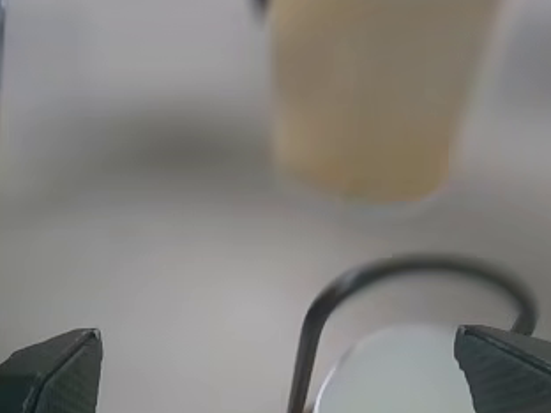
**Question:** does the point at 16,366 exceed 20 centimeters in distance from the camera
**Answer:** no

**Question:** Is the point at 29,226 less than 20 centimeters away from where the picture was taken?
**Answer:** no

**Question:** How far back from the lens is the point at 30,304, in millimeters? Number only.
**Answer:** 329

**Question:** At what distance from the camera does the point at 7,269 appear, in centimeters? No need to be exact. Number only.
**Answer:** 34

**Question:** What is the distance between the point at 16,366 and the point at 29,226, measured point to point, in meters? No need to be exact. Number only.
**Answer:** 0.30

